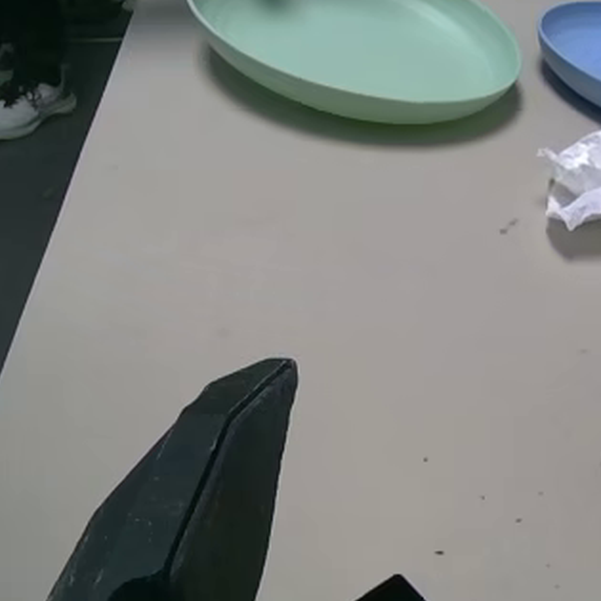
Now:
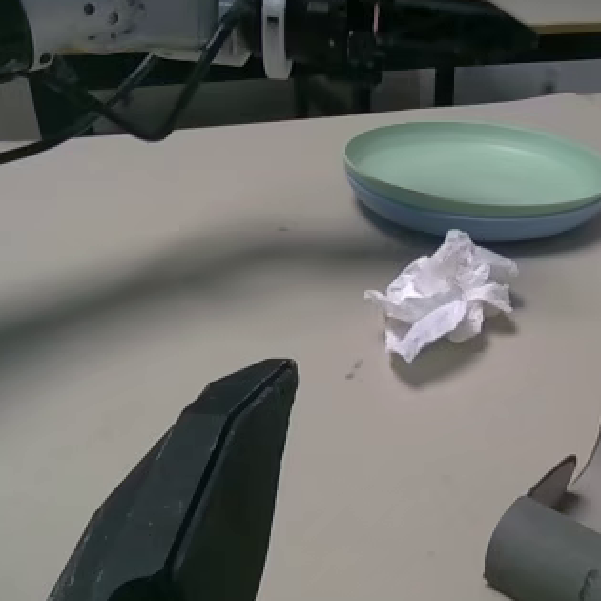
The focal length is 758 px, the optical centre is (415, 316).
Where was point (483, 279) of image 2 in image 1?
out of view
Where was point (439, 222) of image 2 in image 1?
out of view
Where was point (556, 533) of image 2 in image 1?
out of view
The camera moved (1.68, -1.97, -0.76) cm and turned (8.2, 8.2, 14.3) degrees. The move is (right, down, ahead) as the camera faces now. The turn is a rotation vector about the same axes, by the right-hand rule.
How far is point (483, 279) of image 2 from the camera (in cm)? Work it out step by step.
Match in image 1: out of view, so can't triangulate
Depth: about 38.2 cm
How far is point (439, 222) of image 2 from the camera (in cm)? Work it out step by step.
Match in image 1: out of view, so can't triangulate
Depth: about 46.2 cm
